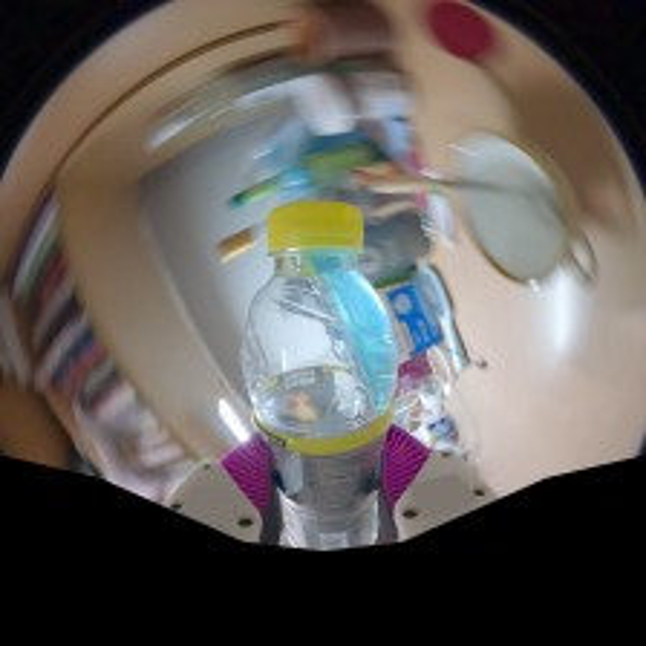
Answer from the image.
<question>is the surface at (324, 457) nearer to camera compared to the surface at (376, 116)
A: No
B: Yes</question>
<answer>B</answer>
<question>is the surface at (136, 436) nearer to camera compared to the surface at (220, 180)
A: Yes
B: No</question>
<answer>A</answer>
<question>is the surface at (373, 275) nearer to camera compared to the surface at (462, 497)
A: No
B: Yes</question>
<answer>A</answer>
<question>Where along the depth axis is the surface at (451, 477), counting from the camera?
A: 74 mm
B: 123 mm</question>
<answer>A</answer>
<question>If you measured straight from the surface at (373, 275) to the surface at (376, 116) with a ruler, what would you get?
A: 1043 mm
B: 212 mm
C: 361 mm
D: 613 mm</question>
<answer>B</answer>
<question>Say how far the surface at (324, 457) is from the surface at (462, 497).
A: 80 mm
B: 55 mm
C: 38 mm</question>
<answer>B</answer>
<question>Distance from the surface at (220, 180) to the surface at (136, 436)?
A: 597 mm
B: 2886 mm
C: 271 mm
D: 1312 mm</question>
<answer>A</answer>
